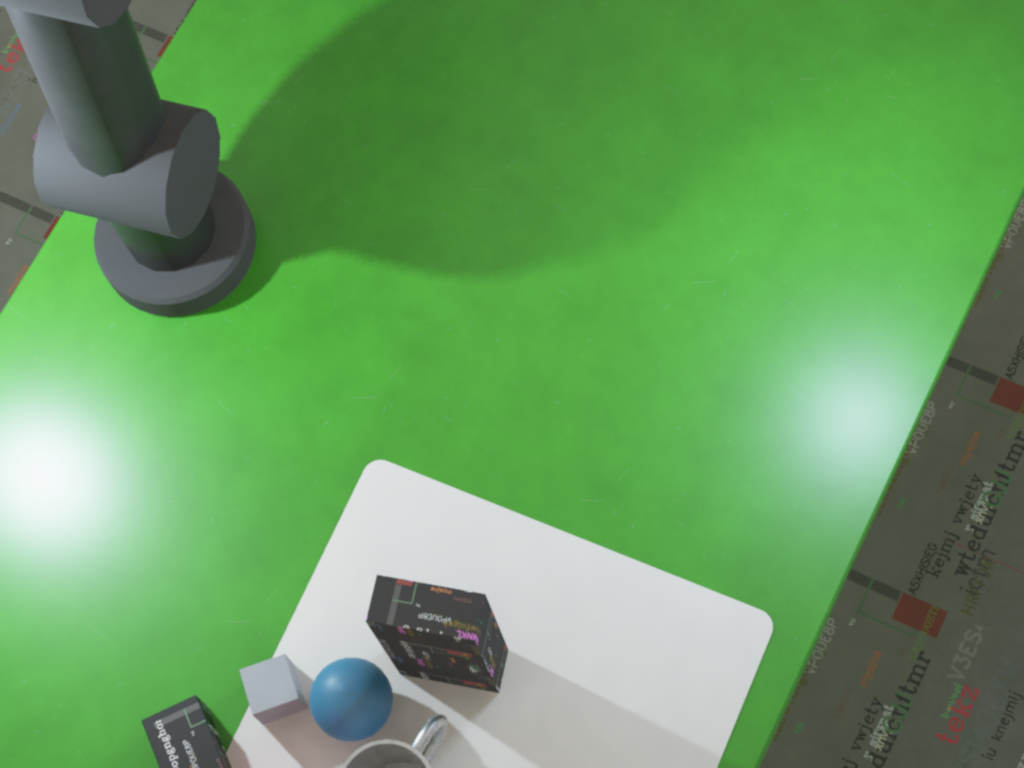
Has the ball at pixel (351, 699) got more than 2.9 m of space between it and the camera?
No.
Along the viewing direction, how far away is the point at (598, 486)? Round it. Tell me briefly.
1.7 m or so.
depth from camera for the mug at pixel (401, 751)
Round it. Answer in a sentence.
Its depth is about 1.6 m.
depth of the point at (94, 670)
Round it. Tell me briefly.
Depth: 1.7 m.
